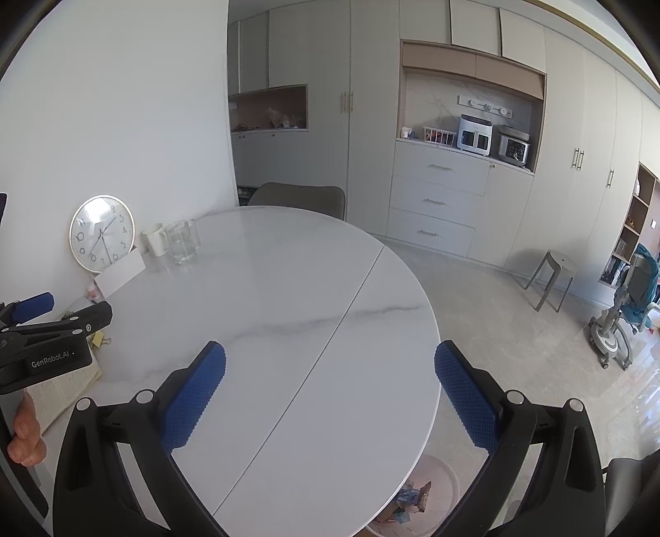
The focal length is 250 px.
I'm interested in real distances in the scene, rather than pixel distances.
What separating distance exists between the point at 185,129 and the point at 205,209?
388mm

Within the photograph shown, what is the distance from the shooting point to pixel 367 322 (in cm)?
54.8

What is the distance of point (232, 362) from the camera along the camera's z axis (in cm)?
45.8

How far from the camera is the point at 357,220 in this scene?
2.35 meters

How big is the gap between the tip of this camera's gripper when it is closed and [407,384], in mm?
367

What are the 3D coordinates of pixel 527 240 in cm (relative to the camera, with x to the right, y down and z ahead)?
(170.4, -27.6, 168.5)

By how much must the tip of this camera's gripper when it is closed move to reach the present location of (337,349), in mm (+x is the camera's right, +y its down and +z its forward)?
(14, 116, 361)

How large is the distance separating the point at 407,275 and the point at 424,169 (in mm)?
1504

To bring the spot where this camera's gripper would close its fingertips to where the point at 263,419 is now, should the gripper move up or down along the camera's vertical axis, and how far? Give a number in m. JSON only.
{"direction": "down", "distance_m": 0.210}

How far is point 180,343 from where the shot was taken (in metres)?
0.48

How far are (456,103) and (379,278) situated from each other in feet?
6.37

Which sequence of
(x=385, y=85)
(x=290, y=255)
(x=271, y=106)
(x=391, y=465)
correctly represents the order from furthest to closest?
1. (x=271, y=106)
2. (x=385, y=85)
3. (x=290, y=255)
4. (x=391, y=465)

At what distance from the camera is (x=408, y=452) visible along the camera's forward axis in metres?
0.32

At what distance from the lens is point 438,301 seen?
166.8 cm

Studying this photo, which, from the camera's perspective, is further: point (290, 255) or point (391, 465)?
point (290, 255)

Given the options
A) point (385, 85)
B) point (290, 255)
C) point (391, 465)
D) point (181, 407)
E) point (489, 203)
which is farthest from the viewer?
point (489, 203)

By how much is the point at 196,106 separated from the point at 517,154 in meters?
2.10

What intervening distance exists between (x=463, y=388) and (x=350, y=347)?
1.393ft

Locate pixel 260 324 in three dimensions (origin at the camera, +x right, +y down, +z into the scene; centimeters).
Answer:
(-15.1, 11.5, 54.2)

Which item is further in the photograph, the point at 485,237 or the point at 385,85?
the point at 485,237

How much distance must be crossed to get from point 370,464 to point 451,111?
7.681 feet

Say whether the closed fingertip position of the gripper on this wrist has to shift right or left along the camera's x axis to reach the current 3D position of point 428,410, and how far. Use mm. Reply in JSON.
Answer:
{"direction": "right", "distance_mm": 173}

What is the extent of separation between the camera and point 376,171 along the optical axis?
2.01 m

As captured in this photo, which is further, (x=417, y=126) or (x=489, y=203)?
(x=417, y=126)

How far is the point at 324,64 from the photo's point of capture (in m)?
1.59

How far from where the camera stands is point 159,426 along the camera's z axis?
0.191 feet

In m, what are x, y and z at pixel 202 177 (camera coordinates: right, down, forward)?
(-0.561, -0.419, 0.969)
